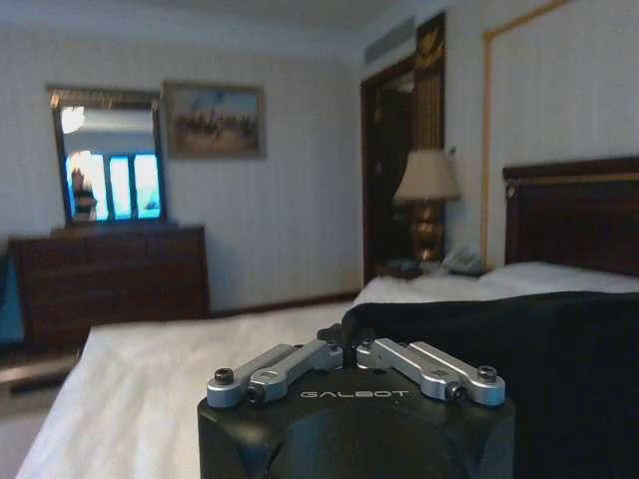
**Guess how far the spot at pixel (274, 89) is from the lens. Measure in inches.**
130.8 in

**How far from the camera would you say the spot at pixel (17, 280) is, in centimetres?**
237.3 cm

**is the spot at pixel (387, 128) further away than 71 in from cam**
yes

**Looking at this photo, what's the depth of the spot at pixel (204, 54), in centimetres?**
306.8 cm

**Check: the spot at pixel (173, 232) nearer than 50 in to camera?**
no

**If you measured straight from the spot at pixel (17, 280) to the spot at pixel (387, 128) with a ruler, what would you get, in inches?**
117.4 in

